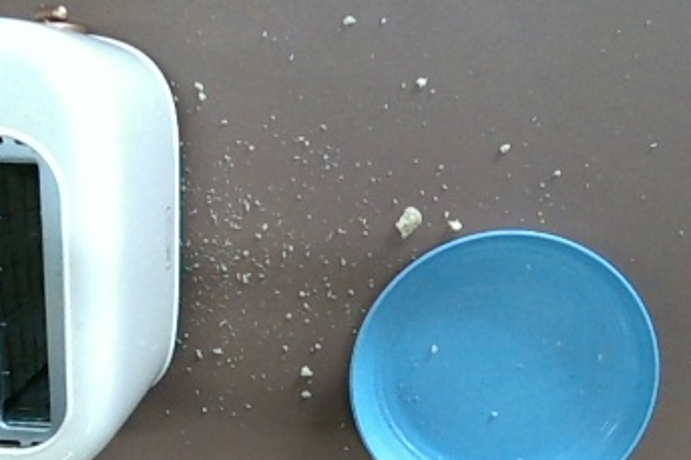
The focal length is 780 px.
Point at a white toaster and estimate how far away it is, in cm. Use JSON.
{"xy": [49, 119], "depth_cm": 33.6}
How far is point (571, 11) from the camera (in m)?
0.464
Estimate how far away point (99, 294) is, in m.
0.361
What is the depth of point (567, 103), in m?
0.478
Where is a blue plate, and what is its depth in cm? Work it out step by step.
Pixel: (505, 366)
Opposite edges: (350, 375), (657, 375)
Apparent span = 657 - 350 = 307 px
True span ~ 19.7 cm
Distance from the camera = focal length * true span / apparent span = 780 * 19.7 / 307 = 50.1 cm
